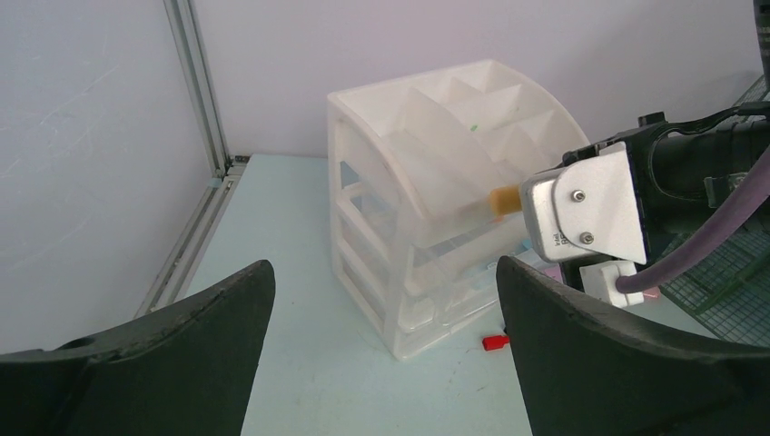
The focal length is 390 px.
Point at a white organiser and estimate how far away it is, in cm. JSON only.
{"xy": [442, 135], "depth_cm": 39.9}
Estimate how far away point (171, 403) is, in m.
0.080
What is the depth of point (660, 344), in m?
0.067
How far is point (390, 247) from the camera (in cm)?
38.4
